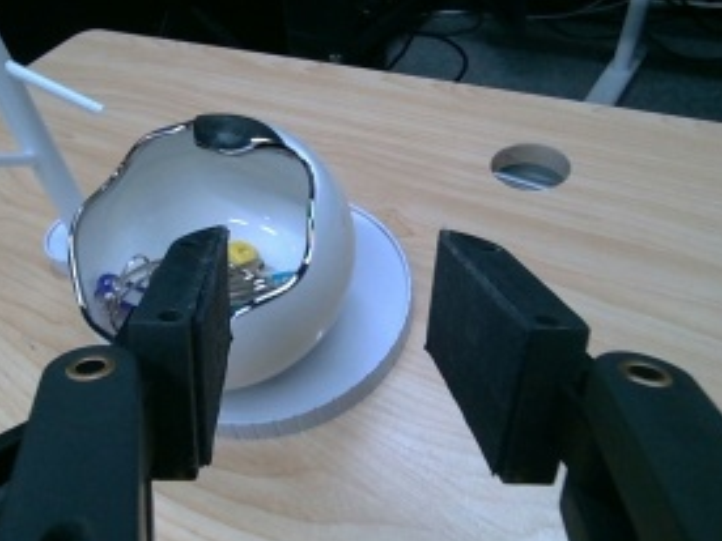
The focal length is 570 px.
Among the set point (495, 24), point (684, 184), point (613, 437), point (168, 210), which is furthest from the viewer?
point (495, 24)

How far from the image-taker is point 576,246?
0.346 meters

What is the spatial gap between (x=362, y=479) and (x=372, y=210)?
0.587 feet

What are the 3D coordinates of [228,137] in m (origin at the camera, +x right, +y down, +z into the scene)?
(-0.058, -0.058, 0.242)

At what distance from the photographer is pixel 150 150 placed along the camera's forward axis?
27.8cm

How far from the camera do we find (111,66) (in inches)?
22.08

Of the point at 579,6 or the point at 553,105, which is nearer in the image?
the point at 553,105

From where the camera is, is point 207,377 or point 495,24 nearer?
point 207,377

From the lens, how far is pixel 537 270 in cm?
33.6

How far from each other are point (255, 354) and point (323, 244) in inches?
2.07

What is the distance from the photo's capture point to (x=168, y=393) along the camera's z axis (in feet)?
0.242

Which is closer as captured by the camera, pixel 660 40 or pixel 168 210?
pixel 168 210

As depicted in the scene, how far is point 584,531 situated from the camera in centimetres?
7.1

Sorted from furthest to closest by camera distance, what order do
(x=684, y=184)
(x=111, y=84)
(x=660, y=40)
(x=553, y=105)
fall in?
(x=660, y=40)
(x=111, y=84)
(x=553, y=105)
(x=684, y=184)

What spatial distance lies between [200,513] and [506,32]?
1850 millimetres

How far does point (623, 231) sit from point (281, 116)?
26.8cm

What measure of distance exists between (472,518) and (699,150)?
287 mm

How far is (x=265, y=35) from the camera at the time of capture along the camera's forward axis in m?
1.689

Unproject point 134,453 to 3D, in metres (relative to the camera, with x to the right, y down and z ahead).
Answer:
(-0.022, 0.018, 0.054)

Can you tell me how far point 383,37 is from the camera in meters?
1.721

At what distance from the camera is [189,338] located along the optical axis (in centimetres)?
7.3

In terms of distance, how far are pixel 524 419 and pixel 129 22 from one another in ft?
5.205

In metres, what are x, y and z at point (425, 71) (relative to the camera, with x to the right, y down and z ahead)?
(0.185, -0.591, 1.712)
